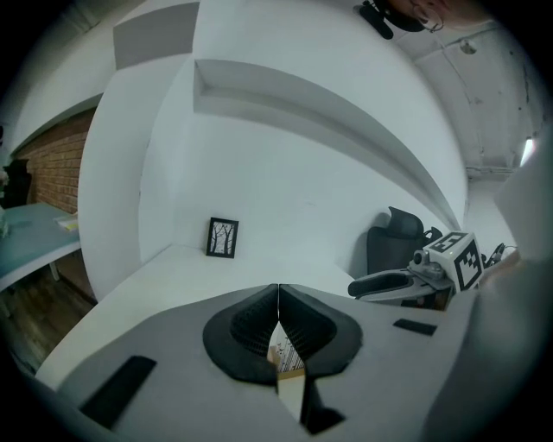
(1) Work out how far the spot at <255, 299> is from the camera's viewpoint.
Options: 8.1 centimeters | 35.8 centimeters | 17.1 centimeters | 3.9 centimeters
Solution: 8.1 centimeters
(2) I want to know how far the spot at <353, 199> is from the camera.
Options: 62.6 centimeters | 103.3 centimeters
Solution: 62.6 centimeters
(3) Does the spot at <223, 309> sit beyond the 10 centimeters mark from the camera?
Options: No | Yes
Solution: No
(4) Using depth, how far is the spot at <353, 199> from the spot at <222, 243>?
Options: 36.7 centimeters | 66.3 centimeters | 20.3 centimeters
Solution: 66.3 centimeters
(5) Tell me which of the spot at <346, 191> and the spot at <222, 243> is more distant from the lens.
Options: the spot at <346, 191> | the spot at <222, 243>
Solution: the spot at <346, 191>
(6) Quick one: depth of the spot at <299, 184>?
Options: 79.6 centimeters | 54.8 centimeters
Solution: 54.8 centimeters
